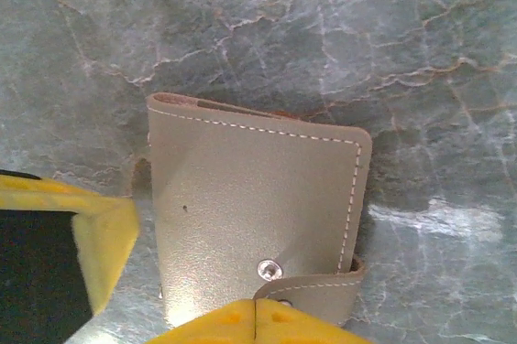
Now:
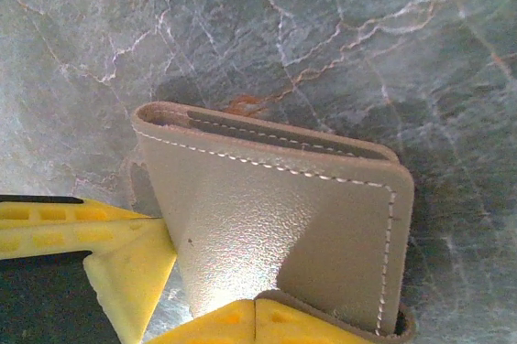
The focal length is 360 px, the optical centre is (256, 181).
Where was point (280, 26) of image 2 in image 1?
[325, 66]
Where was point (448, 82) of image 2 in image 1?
[435, 120]
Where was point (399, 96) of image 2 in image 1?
[402, 125]
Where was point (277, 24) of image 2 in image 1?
[323, 65]
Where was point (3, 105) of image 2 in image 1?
out of view
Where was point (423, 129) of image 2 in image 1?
[414, 148]
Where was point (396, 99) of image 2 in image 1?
[400, 127]
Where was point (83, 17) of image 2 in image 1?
[133, 26]
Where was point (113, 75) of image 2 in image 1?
[148, 78]
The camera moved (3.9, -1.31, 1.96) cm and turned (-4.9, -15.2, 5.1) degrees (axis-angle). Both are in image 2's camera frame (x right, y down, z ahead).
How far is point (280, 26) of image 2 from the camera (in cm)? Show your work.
In image 1: (325, 66)
Lens distortion: small
With the camera's turn undone = (325, 66) rotated by (4.9, 15.2, -5.1) degrees = (422, 7)
Disparity in x = 422 - 280 = 142 px
Pixels from centre = 422 - 256 = 166 px
Depth = (focal length * move right - pixels from centre * move ahead) / disparity = (360 * 3.9 - 166 * 1.96) / 142 = (1404 - 325.36) / 142 = 1078.64 / 142 = 7.6 cm
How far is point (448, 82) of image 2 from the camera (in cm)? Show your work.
In image 1: (435, 120)
Lens distortion: small
With the camera's turn undone = (435, 120) rotated by (4.9, 15.2, -5.1) degrees = (573, 48)
Disparity in x = 573 - 448 = 125 px
Pixels from centre = 573 - 256 = 317 px
Depth = (focal length * move right - pixels from centre * move ahead) / disparity = (360 * 3.9 - 317 * 1.96) / 125 = (1404 - 621.32) / 125 = 782.68 / 125 = 6.3 cm
